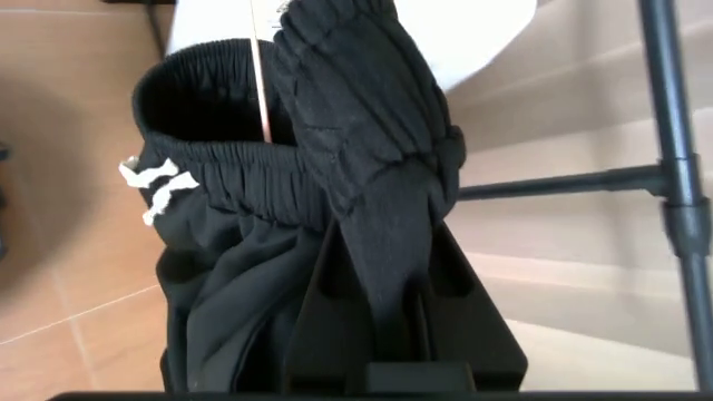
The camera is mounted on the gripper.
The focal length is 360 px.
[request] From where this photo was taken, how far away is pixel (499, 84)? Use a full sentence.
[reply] Pixel (499, 84) sits 71.9 centimeters from the camera.
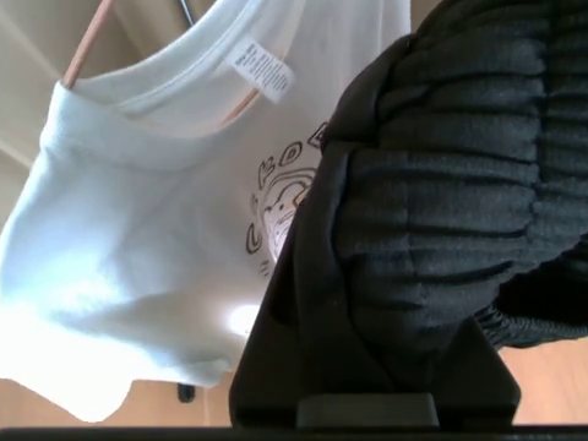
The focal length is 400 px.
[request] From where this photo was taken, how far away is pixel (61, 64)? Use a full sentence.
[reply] Pixel (61, 64) sits 56.3 centimeters from the camera.
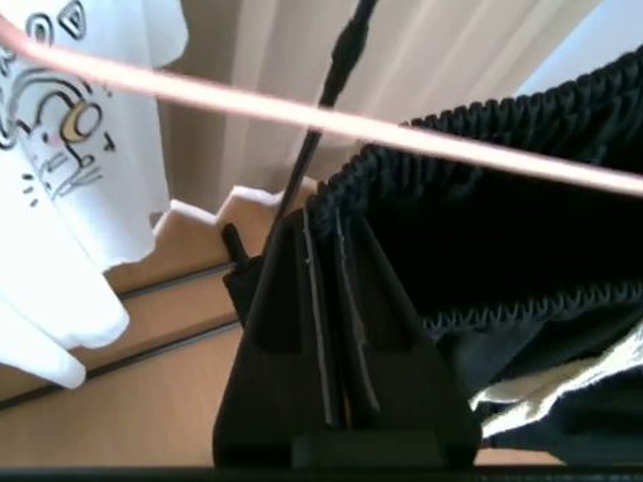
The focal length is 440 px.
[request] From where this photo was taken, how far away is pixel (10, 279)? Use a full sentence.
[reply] Pixel (10, 279) sits 44.1 centimeters from the camera.
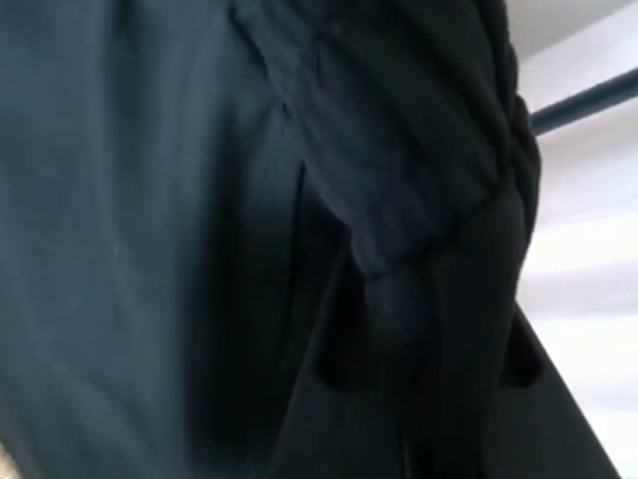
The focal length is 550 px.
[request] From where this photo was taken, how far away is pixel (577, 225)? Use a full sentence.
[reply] Pixel (577, 225) sits 75.6 centimeters from the camera.
